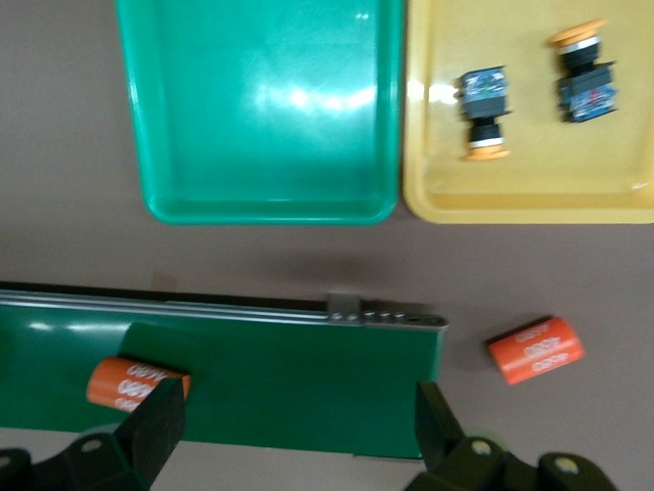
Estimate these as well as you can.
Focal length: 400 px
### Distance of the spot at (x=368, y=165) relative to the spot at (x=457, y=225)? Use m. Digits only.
0.112

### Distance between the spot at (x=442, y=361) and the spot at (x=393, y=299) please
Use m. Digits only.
0.098

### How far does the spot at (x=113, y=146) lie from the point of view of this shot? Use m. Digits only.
0.405

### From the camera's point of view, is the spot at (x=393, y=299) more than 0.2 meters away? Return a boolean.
true

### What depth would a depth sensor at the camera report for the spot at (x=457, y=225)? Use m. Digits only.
0.410

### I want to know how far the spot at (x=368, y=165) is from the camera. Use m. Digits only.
0.397

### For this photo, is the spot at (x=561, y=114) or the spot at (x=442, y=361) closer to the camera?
spot at (x=561, y=114)

